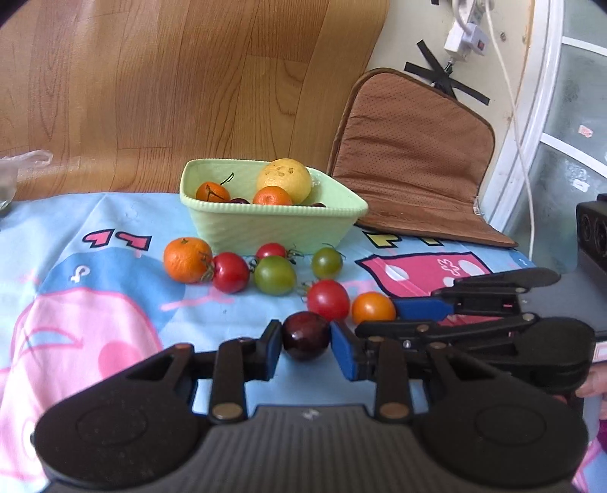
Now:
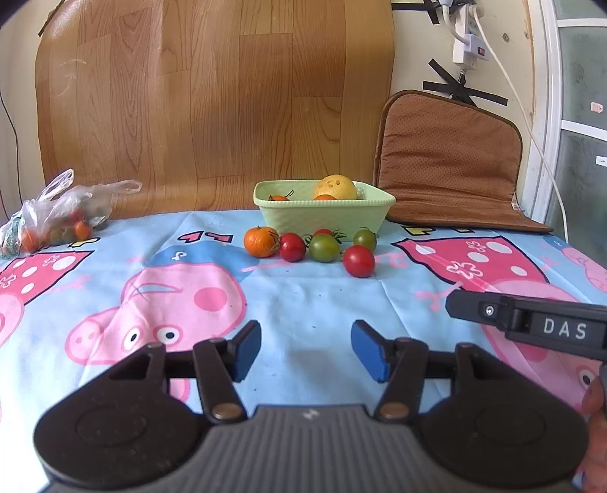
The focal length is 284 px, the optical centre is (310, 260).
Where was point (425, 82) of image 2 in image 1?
[408, 64]
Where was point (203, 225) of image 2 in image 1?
[116, 218]
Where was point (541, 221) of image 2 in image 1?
[500, 229]
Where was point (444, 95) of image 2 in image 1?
[426, 82]
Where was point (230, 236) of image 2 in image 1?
[147, 238]
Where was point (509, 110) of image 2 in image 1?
[489, 111]
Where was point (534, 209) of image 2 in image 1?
[495, 215]
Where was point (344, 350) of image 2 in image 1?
hidden
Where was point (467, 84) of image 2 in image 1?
[452, 75]
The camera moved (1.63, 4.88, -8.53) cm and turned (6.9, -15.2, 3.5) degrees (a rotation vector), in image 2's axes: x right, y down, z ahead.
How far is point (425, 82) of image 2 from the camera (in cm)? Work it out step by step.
Match in image 1: (408, 64)
Lens distortion: too large to triangulate
Estimated depth ~ 43.6 cm
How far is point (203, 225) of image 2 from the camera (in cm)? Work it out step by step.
Match in image 1: (116, 218)
Lens distortion: too large to triangulate
Estimated depth ~ 38.4 cm
